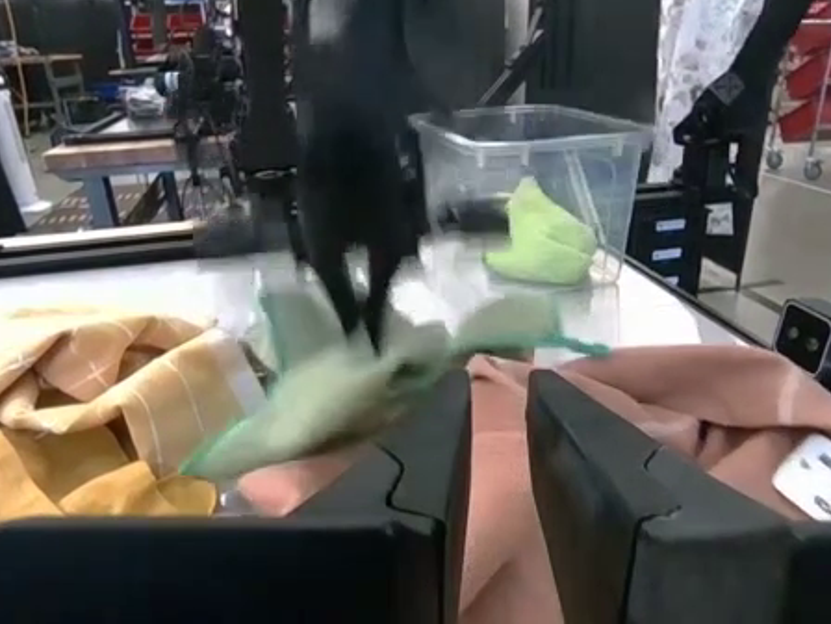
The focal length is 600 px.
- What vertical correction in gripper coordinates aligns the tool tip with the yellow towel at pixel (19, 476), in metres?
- down 0.143 metres
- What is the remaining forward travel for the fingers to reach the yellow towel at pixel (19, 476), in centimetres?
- ~16.6 centimetres
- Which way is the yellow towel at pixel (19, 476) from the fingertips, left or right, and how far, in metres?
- left 0.239 metres
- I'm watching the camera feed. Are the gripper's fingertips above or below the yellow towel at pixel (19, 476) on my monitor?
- above
